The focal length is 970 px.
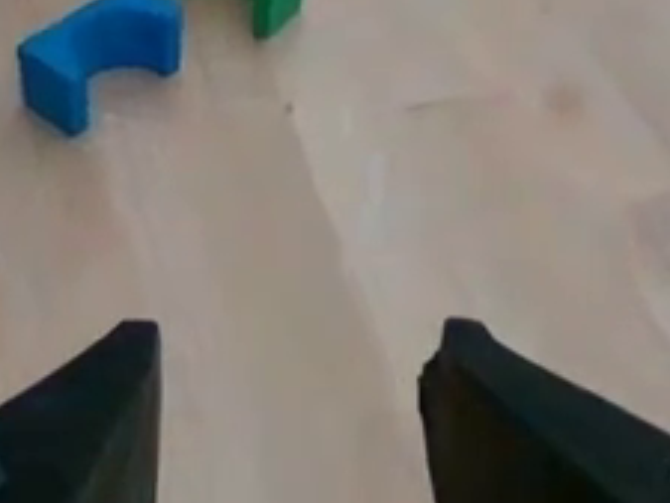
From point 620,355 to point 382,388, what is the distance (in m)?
0.080

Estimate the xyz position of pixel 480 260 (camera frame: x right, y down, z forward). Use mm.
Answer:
(49, 2, 344)

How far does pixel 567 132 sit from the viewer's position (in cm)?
39.3

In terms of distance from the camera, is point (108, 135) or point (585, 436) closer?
point (585, 436)

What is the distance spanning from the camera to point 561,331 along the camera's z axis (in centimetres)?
33.0

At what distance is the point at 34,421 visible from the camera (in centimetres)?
7.6

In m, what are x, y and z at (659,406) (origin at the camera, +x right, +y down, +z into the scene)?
(0.098, 0.047, 0.316)

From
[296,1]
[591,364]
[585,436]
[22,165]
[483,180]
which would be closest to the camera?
[585,436]

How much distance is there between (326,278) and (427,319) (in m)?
0.036

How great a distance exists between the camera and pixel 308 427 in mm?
294

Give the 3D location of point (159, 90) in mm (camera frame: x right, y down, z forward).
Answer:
(-72, -65, 381)

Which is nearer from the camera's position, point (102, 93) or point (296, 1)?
point (102, 93)

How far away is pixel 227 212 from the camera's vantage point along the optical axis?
0.344m

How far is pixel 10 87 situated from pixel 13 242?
8.2 cm

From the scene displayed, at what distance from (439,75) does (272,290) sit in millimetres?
135

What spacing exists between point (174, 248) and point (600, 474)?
0.879ft

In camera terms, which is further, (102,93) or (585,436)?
(102,93)

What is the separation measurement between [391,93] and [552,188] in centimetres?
7.5

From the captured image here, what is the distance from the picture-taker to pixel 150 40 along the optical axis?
1.232 feet

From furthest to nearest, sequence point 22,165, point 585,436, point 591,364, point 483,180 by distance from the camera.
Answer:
point 483,180 > point 22,165 > point 591,364 > point 585,436

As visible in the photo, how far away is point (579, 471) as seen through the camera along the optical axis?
7.5 cm

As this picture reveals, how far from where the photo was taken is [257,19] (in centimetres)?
40.4

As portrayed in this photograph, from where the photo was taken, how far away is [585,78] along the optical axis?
416 mm
